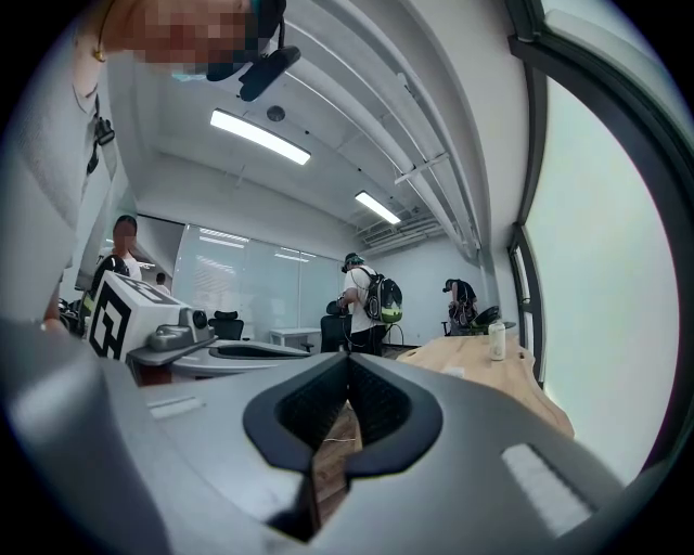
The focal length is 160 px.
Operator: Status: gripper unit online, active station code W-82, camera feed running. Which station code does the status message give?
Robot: W-82
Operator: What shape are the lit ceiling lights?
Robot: Long, thin rectangles
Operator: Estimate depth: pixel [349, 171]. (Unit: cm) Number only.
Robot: 265
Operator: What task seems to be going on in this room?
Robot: People seem to be testing or recording with hand-held grippers and wearable gear.
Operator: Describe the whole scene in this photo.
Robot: A fisheye view from a gripper shows a bright office-like room with people standing in it, some wearing headgear and backpacks. There is a wooden table beside a large window on the right, with frosted or glass panels along the back. Pipes and long lights run across the pale ceiling.
